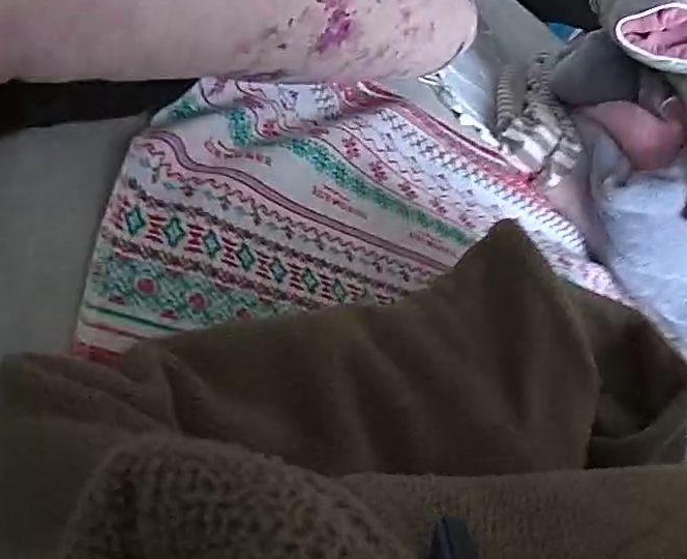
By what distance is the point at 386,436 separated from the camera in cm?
20.1

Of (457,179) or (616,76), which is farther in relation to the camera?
(616,76)

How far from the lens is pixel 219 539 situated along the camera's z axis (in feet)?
0.25

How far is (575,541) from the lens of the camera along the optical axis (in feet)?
0.47

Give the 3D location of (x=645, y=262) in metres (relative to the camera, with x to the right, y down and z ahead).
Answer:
(0.262, -0.023, 0.518)

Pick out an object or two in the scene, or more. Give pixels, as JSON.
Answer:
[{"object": "patterned blanket", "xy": [280, 212]}]

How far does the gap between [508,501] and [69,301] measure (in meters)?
0.16

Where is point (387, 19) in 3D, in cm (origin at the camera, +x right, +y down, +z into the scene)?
(2.2, -13.9, 31.9)

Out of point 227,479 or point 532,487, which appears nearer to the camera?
point 227,479

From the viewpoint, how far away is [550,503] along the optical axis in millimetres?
153

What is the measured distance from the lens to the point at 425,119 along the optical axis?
1.535 ft

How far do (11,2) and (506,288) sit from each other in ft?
0.69

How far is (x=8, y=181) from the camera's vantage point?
8.41 inches

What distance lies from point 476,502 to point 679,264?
1.458 ft

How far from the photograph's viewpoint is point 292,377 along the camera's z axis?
0.21 metres

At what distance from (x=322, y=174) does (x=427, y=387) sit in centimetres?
16.3

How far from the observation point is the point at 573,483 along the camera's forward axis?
159 millimetres

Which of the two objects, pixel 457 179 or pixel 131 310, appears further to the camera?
pixel 457 179
